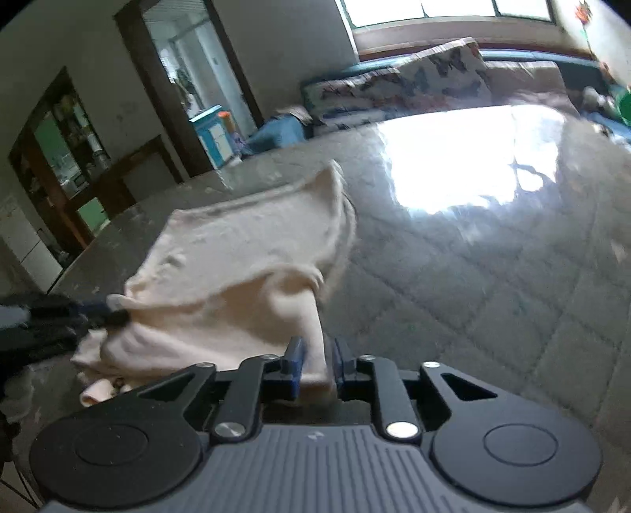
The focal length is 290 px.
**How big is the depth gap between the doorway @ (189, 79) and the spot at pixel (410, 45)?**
Roughly 1.52 metres.

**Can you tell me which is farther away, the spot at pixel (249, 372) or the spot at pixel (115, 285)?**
The spot at pixel (115, 285).

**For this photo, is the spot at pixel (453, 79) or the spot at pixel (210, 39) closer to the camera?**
The spot at pixel (453, 79).

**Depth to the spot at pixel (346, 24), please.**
Roughly 1.37 metres.

